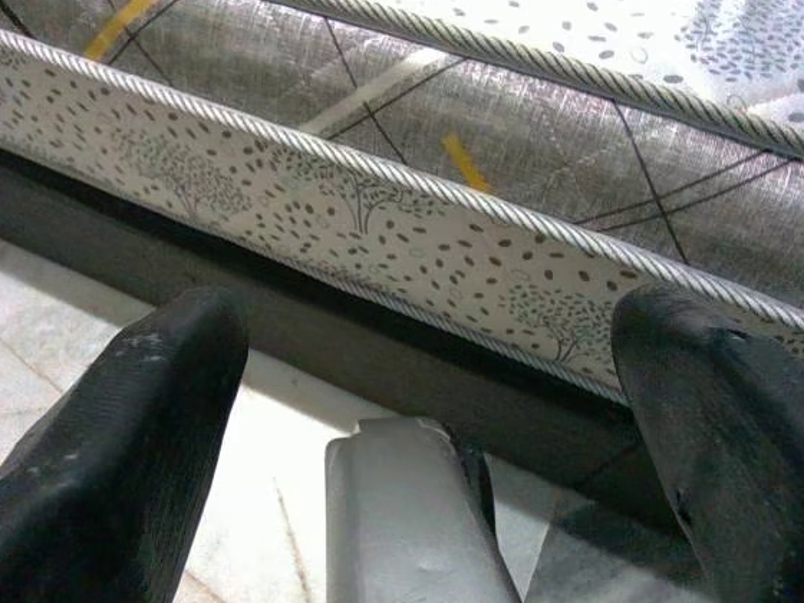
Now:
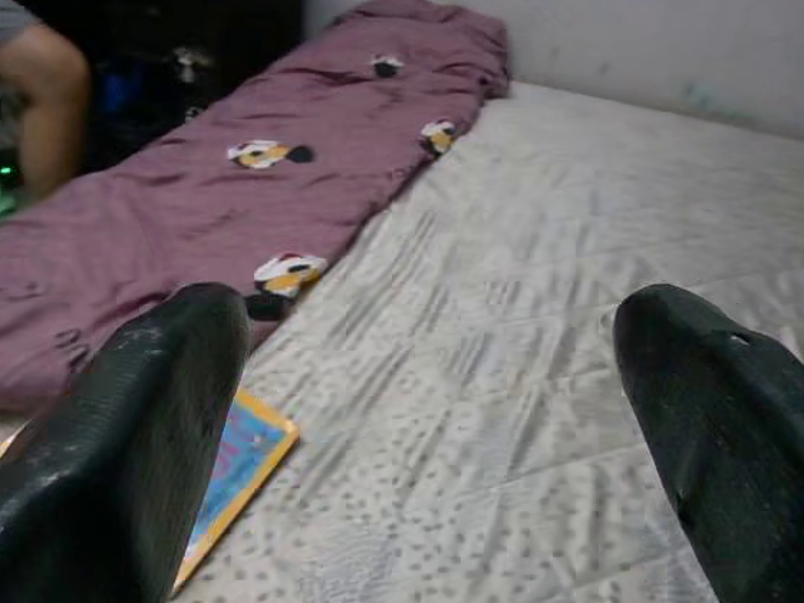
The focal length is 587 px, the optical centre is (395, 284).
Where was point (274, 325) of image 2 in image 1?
out of view
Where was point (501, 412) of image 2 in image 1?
out of view
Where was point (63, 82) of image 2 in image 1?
out of view
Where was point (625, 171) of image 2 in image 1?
out of view
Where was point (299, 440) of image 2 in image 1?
out of view
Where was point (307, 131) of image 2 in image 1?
out of view
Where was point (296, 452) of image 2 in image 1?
out of view
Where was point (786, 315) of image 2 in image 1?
out of view
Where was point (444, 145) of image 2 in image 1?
out of view
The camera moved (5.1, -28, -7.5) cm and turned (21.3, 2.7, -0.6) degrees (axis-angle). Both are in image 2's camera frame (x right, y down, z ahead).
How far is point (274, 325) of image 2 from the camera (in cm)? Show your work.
Same point in image 1: out of view, so can't triangulate
Depth by eye ≈ 64.5 cm
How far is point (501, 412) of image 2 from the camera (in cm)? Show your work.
Same point in image 1: out of view, so can't triangulate
Depth by eye ≈ 57.1 cm
